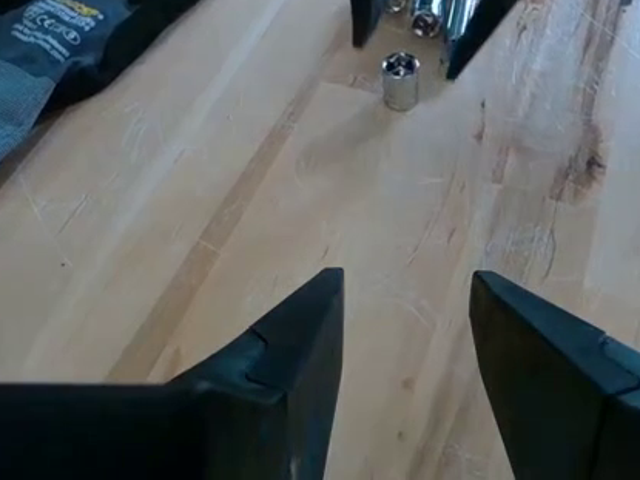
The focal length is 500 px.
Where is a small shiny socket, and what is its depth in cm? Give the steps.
Pixel: (400, 65)
Edge pixels: (400, 53), (400, 110)
Apparent span = 110 - 53 = 57 px
Physical span ≈ 2.5 cm
Depth = focal length × physical span / apparent span = 500 × 2.5 / 57 = 21.9 cm
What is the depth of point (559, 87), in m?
0.226
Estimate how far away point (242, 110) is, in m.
0.238
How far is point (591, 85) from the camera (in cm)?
22.5
